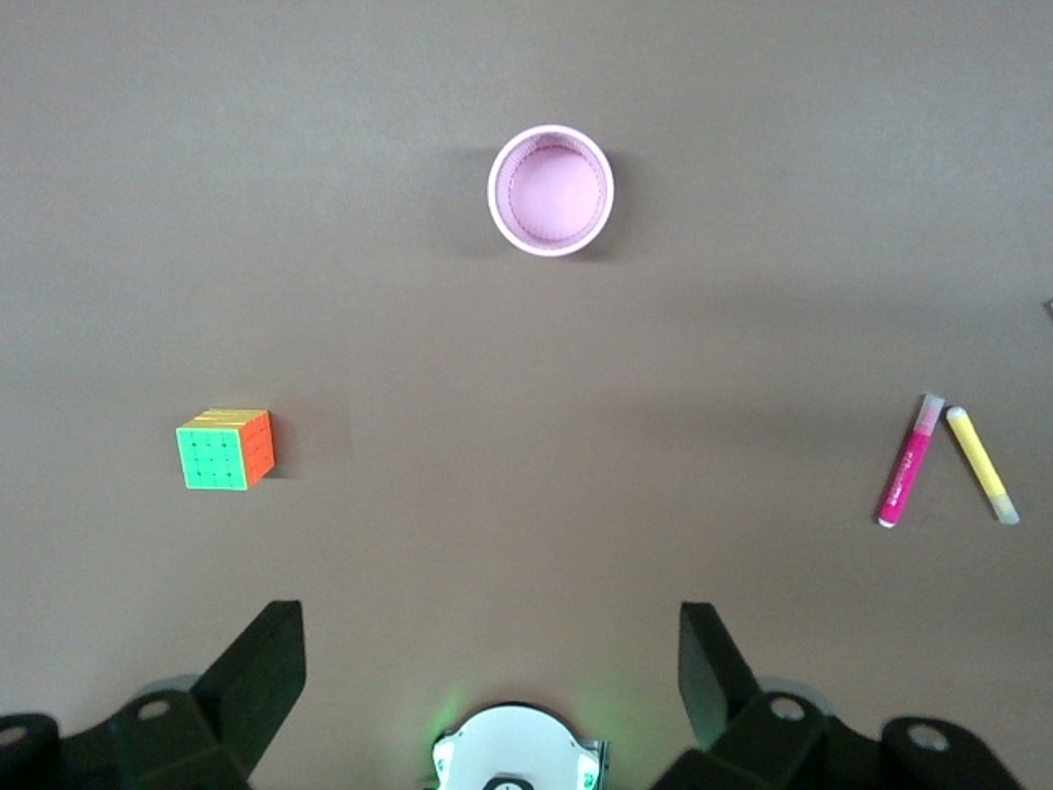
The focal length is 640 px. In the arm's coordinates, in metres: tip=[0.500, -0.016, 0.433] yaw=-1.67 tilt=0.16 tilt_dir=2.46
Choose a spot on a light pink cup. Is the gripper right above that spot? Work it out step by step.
Light pink cup: at (550, 190)
Spot straight below the gripper: (562, 363)
Offset right in the picture: about -0.008 m
Offset up in the picture: about 0.152 m
Picture right, in the arm's axes = (cos(yaw), sin(yaw)) = (cos(-1.67), sin(-1.67)) = (-0.099, -0.995)
Picture up, in the arm's axes = (-sin(yaw), cos(yaw)) = (0.995, -0.099)
Move = offset right * picture right + offset up * picture up = -0.008 * (-0.099, -0.995) + 0.152 * (0.995, -0.099) = (0.152, -0.007) m
Target = tip + move = (0.500, -0.016) + (0.152, -0.007) = (0.652, -0.023) m
Length of the move = sqrt(0.152^2 + (-0.007)^2) = 0.152 m
Lined up (within 0.02 m)? 0.152 >= 0.02, so no
